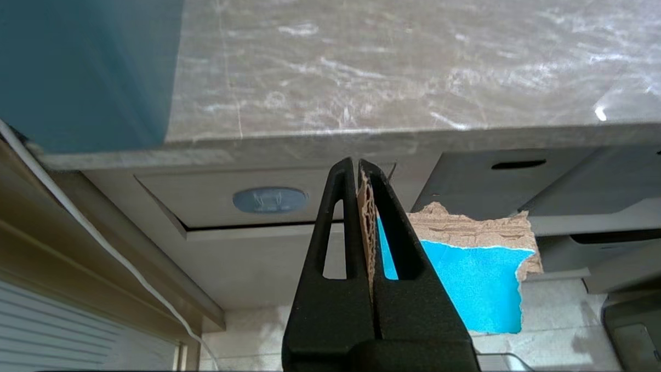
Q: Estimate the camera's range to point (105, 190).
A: 15.9 in.
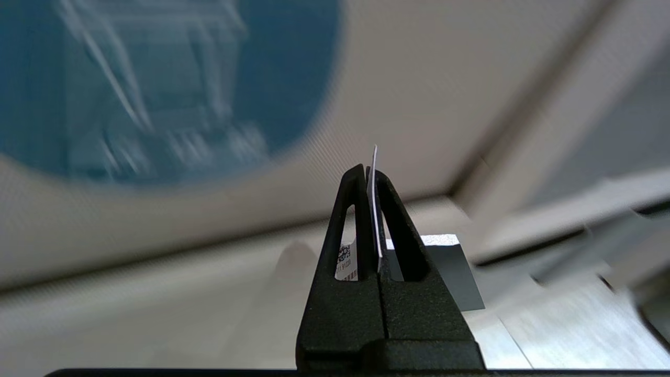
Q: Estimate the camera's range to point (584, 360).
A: 29.6 in.
